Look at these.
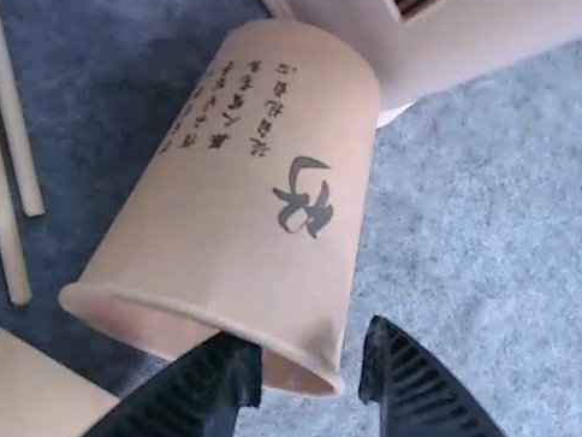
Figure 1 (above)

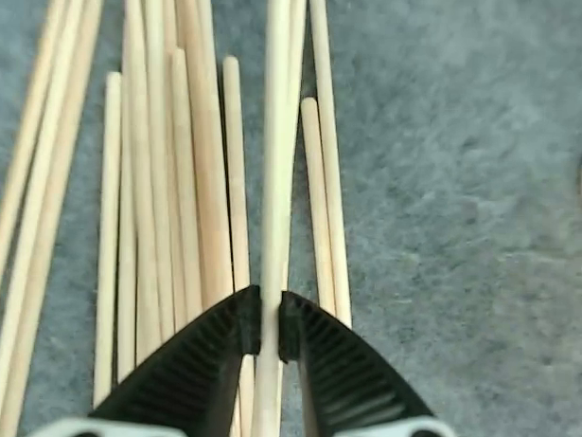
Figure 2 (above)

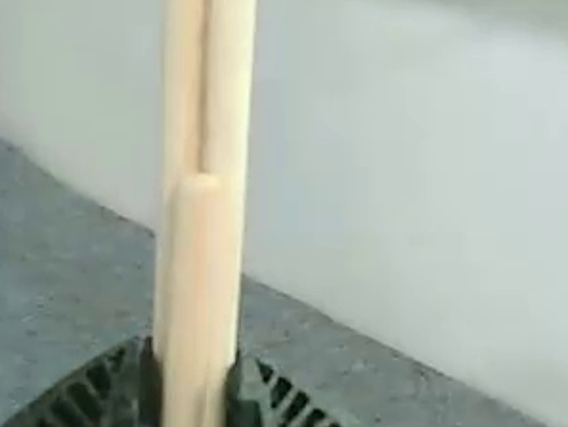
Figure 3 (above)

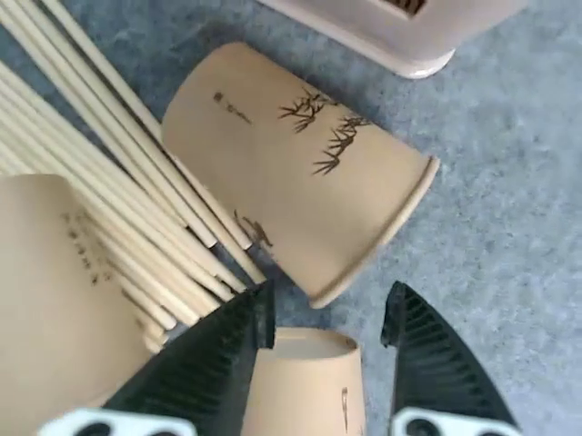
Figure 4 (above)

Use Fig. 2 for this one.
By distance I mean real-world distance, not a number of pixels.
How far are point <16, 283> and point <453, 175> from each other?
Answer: Approximately 160 millimeters
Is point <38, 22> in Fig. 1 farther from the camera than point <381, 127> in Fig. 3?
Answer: No
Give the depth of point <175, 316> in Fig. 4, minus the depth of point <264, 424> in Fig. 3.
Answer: 95 millimeters
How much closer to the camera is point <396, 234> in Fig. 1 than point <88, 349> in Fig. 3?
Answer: 274 millimeters
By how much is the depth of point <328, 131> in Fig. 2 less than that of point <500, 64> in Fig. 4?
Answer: 36 millimeters
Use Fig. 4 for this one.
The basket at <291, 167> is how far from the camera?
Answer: Approximately 141 millimeters
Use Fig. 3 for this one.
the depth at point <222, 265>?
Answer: Approximately 115 millimeters
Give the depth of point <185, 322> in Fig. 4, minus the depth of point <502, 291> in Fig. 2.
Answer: 39 millimeters
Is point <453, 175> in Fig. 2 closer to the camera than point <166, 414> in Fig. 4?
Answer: No
